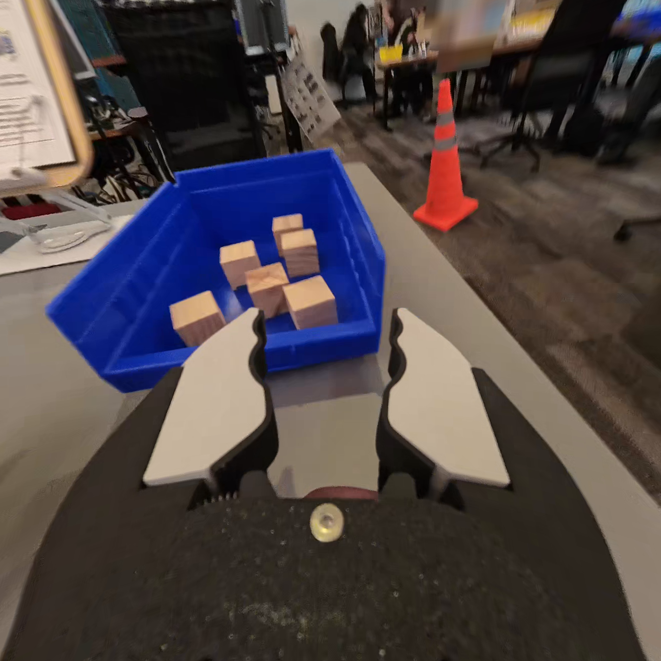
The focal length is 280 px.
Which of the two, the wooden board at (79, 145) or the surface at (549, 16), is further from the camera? The more distant is the surface at (549, 16).
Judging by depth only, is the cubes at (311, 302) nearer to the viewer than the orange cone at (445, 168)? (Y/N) Y
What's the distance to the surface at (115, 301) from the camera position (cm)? About 22.2 cm from the camera.
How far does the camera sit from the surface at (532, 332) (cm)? I'd estimate 113.0 cm.
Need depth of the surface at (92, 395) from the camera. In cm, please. It's about 25.2 cm away.
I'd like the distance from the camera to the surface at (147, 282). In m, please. Roughly 0.262 m from the viewpoint.
